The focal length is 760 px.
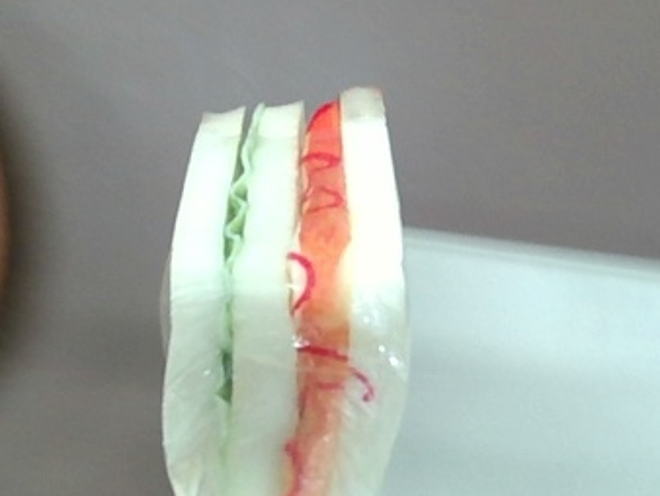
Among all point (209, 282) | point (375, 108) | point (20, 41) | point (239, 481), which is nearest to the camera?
point (239, 481)

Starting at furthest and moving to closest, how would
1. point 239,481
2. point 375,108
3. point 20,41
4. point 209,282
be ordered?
point 20,41, point 375,108, point 209,282, point 239,481

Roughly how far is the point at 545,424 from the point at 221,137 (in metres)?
0.322

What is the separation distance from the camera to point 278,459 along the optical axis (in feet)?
0.432

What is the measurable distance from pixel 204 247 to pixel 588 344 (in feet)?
1.092

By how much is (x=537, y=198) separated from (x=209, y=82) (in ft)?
0.636

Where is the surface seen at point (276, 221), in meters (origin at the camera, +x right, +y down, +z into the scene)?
(-0.011, -0.005, 0.162)

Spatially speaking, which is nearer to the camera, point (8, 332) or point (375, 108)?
point (375, 108)

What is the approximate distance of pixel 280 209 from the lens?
0.164 metres

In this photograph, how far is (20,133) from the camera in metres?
0.412

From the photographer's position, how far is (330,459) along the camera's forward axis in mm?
132

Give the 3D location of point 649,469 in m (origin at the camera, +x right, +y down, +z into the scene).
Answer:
(0.190, 0.132, 0.441)

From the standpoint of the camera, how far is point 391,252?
0.505 feet

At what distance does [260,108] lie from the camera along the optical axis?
0.193 metres

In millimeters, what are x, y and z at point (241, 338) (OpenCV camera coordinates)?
(-17, 17, 144)

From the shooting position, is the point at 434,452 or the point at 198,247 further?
the point at 434,452

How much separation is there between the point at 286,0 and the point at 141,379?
224 millimetres

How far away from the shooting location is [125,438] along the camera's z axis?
0.428m

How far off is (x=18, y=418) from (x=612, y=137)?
0.371 meters

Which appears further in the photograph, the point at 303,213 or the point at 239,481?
the point at 303,213

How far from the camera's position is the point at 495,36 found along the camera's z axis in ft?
1.388

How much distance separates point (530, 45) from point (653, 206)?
0.380 ft

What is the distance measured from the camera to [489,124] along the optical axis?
0.427 meters
